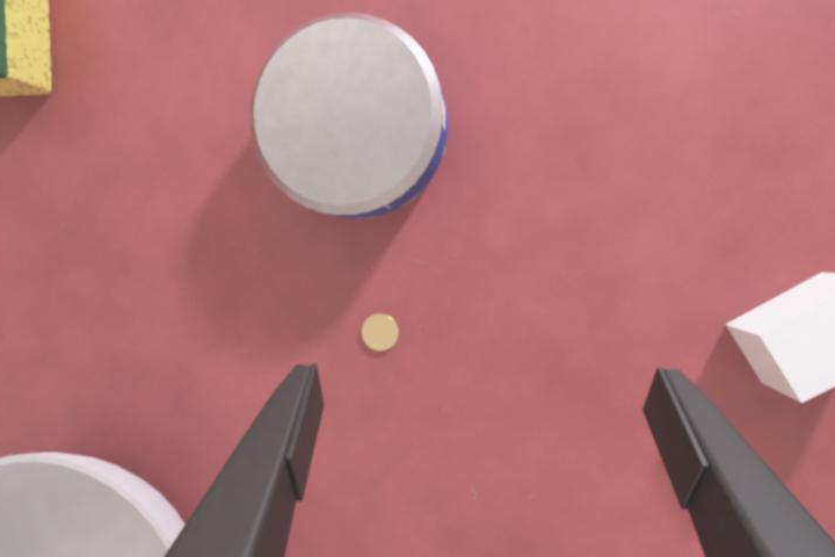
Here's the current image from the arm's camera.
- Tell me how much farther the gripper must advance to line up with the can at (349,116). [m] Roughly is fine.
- About 0.14 m, forward only.
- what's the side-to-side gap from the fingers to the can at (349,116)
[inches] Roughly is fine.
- Approximately 2 in to the left.
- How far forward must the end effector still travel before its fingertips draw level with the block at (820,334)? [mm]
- Still 77 mm.
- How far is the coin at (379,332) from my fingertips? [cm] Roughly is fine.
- 15 cm in a straight line.
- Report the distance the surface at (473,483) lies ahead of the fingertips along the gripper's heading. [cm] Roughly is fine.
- About 7 cm along the axis.
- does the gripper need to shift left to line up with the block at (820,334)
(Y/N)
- N
